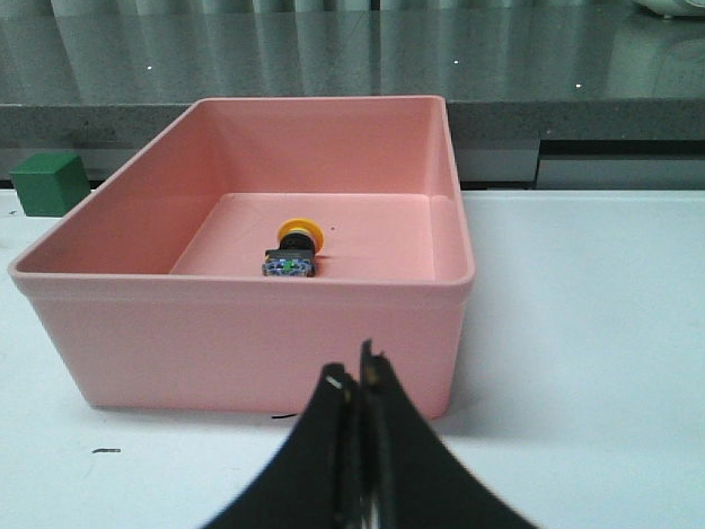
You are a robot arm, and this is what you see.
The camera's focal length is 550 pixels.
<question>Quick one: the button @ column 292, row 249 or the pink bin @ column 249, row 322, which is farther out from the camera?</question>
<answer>The button</answer>
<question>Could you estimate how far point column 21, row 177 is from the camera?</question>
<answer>55.1 centimetres</answer>
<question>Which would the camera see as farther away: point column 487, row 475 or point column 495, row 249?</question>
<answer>Point column 495, row 249</answer>
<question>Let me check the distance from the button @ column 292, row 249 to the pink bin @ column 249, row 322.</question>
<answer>14.7 centimetres</answer>
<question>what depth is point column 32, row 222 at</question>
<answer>56.2 centimetres</answer>
